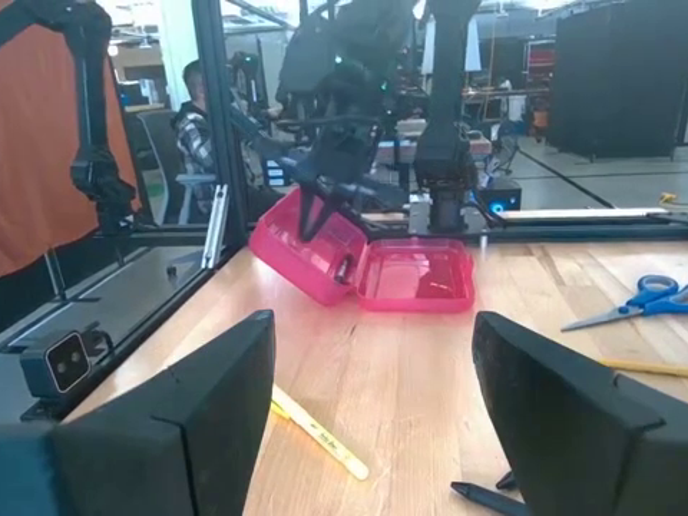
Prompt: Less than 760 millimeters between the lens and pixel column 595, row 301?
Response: yes

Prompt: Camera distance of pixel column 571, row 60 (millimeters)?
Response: 4629 millimeters

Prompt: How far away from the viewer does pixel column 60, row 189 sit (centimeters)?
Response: 259.4 centimeters

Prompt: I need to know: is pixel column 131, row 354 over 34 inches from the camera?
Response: no

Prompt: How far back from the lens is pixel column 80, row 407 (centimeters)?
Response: 39.6 centimeters

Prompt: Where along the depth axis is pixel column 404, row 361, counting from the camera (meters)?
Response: 0.442 meters

